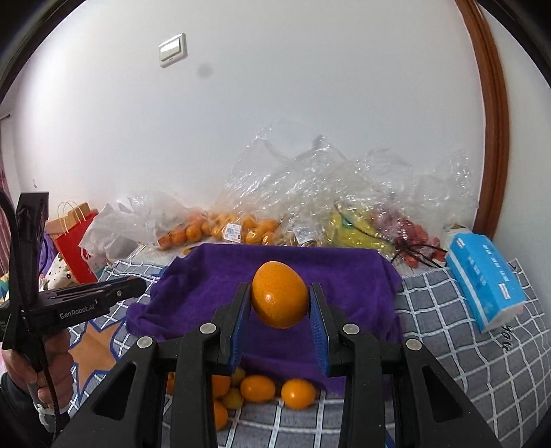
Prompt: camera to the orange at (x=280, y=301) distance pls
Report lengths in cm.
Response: About 10.4 centimetres.

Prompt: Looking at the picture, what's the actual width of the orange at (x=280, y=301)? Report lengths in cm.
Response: Close to 3.0 centimetres.

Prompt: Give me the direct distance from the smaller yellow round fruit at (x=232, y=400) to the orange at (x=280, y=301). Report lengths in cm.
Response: Close to 15.6 centimetres.

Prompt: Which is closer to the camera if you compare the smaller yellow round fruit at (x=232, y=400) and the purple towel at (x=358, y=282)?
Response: It looks like the smaller yellow round fruit is nearer.

